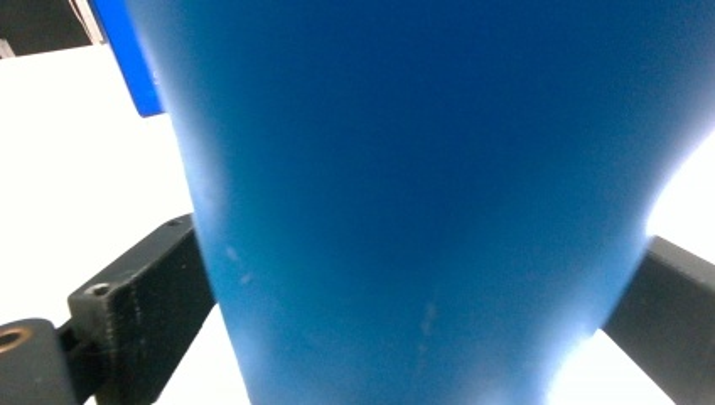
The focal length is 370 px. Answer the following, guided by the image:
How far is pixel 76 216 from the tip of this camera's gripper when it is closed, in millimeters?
194

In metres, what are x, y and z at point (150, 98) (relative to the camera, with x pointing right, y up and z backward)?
(-0.164, 0.082, -0.290)

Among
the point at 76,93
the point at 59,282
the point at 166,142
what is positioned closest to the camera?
the point at 59,282

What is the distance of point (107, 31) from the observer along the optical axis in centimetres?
25.4

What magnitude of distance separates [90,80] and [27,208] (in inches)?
7.77

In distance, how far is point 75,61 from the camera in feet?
1.284

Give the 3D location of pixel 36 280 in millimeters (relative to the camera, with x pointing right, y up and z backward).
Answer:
(-153, -38, -174)

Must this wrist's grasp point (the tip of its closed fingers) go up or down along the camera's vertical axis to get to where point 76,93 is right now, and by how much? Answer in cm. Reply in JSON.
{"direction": "up", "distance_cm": 10.5}

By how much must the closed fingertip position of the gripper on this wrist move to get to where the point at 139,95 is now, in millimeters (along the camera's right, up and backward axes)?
(-180, 90, -174)

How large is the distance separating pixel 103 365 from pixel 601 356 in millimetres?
163

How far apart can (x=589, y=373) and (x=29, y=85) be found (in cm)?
48.1

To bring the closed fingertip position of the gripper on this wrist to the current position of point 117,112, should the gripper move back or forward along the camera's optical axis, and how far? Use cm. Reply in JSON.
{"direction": "forward", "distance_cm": 19.1}

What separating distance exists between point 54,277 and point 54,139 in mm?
150

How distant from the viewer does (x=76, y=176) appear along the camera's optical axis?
236 millimetres

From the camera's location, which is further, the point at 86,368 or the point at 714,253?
the point at 714,253

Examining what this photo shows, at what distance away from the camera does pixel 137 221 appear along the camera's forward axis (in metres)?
0.205

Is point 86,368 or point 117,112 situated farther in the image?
point 117,112

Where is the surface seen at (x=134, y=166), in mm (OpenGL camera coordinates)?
(-150, 24, -246)

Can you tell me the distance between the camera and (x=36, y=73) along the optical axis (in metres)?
0.365

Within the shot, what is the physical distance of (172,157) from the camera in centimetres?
25.3

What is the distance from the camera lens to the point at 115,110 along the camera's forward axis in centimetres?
30.5

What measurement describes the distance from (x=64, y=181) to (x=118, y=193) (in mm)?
42

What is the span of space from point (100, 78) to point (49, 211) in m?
0.208

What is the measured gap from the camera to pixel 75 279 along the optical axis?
0.175 m

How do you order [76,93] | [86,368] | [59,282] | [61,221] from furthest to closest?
[76,93] → [61,221] → [59,282] → [86,368]

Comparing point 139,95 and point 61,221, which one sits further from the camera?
point 139,95

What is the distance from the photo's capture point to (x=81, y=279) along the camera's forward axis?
17.5 centimetres
